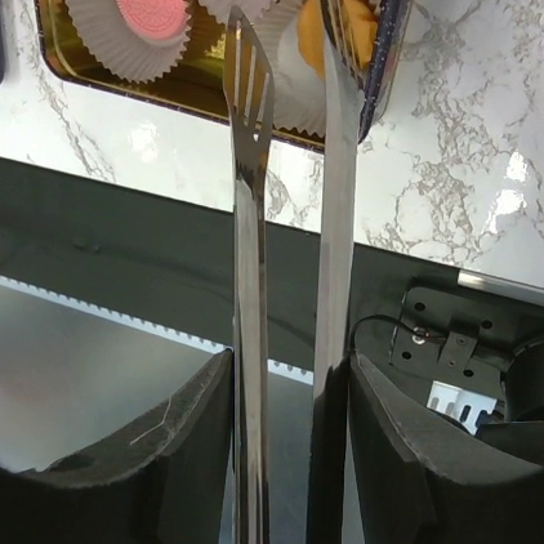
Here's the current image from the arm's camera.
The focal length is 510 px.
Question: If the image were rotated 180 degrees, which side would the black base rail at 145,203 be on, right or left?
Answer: right

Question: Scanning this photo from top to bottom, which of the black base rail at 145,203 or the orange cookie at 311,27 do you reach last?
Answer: the black base rail

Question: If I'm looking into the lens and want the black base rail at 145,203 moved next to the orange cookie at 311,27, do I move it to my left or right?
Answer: left

